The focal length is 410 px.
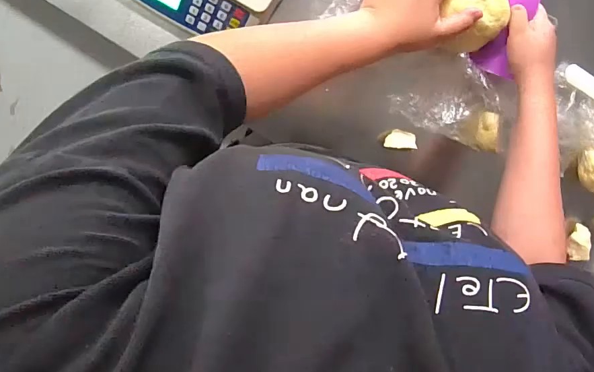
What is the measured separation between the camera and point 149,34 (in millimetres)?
452

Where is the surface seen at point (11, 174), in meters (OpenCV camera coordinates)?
(-0.118, -0.002, 0.141)

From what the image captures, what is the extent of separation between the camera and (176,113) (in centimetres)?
24.4

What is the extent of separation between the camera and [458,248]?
223mm

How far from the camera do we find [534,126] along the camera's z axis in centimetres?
35.7

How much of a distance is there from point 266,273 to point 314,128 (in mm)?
332

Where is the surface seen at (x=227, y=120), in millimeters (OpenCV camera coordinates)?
(-50, -47, 293)

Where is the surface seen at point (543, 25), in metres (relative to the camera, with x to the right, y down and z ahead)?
(0.270, -0.166, 0.364)

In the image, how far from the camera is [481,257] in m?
0.218

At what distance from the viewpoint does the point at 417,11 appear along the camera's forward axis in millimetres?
359

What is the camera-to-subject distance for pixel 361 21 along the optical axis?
1.186ft

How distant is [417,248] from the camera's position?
23.1 centimetres

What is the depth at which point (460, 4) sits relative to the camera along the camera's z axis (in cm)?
37.0
